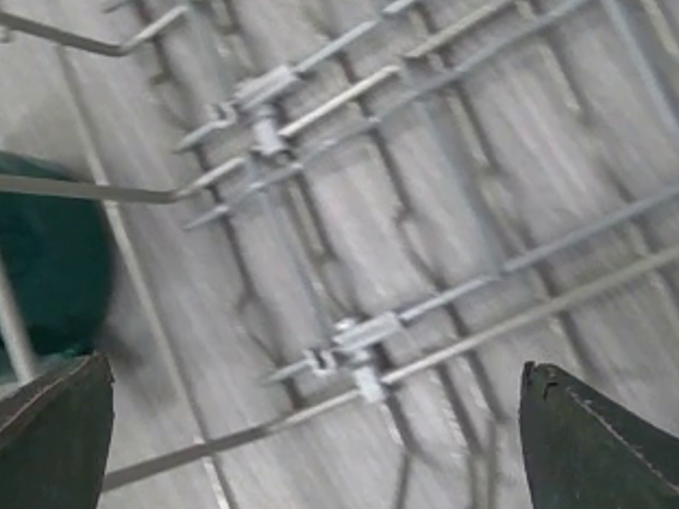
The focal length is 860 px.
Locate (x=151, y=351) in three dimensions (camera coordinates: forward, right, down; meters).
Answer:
(0.302, -0.067, 0.035)

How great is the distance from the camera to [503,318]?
9.77 inches

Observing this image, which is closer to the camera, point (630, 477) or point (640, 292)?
point (630, 477)

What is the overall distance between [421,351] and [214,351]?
0.244 feet

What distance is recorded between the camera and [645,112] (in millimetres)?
232

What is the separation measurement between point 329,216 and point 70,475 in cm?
15.7

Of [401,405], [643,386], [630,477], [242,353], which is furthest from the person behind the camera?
[242,353]

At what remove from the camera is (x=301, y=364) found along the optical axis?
271 millimetres

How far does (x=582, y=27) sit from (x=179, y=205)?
14.4 centimetres

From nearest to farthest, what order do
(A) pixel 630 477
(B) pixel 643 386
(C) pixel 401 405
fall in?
(A) pixel 630 477
(B) pixel 643 386
(C) pixel 401 405

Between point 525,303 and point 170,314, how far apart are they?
0.409ft

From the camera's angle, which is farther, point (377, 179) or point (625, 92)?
point (377, 179)

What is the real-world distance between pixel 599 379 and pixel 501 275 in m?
0.040

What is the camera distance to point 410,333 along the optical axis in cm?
26.0

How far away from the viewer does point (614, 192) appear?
0.770ft

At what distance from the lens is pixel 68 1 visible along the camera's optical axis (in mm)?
318

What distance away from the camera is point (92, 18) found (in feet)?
1.029

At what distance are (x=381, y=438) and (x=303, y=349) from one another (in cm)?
3.8

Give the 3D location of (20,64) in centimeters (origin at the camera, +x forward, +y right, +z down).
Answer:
(32.8, -12.3, -7.3)

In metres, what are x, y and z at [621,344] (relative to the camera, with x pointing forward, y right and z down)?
(0.234, 0.077, 0.025)

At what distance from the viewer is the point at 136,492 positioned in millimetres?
304

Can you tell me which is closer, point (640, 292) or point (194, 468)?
point (640, 292)

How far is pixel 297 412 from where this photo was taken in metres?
0.276
